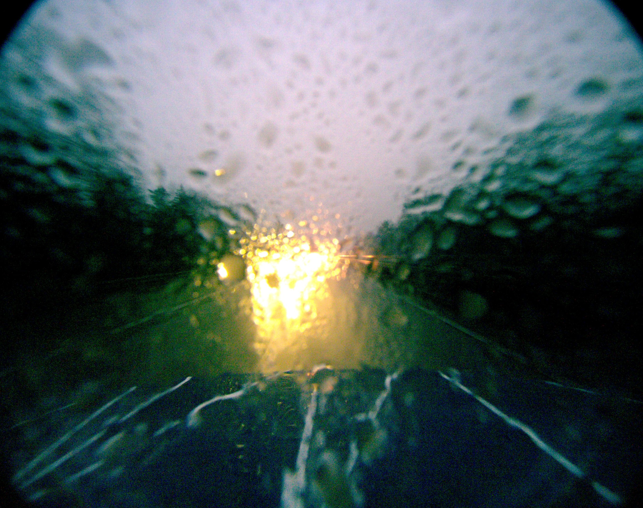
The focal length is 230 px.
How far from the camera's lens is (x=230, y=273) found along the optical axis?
74.6 ft

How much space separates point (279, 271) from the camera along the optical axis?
15.1 m

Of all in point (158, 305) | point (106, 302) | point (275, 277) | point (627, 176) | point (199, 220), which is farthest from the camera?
point (199, 220)

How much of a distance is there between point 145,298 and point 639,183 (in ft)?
146

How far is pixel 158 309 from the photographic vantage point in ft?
25.2

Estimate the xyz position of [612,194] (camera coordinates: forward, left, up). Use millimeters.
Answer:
(25344, -32518, 6964)

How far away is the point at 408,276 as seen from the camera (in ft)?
39.0

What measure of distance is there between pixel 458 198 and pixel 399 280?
5693 cm

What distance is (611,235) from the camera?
2319cm

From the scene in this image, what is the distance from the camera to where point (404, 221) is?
70077 mm

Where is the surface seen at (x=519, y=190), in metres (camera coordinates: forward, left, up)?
(32.45, -28.27, 9.54)

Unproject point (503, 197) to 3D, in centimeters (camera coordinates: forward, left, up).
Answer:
(3669, -2940, 961)

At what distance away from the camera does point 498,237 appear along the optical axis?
1518 inches

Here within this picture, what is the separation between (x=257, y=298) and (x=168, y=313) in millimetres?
3017

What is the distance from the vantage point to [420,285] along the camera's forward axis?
31.0 ft

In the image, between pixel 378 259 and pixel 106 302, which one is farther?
pixel 378 259

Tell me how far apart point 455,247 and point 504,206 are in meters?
19.9

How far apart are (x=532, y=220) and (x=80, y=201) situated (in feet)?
190

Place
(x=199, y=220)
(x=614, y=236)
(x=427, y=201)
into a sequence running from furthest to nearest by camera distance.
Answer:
(x=427, y=201), (x=199, y=220), (x=614, y=236)

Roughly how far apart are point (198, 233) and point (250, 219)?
40.5m

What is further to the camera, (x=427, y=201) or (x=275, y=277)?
(x=427, y=201)

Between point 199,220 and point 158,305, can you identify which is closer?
point 158,305

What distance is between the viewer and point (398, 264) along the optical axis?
15280 mm
